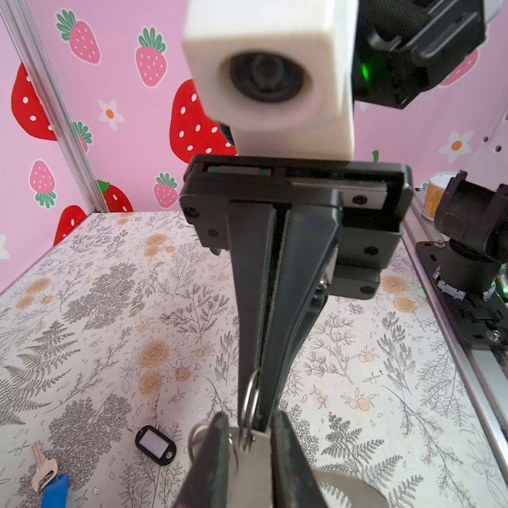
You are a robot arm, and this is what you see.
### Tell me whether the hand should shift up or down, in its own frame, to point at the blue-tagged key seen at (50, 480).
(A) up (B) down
B

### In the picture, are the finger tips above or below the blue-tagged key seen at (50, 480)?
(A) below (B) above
B

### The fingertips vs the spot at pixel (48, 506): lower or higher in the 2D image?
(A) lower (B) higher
B

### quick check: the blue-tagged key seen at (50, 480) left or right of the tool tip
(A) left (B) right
A

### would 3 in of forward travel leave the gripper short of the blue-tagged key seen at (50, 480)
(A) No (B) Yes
B

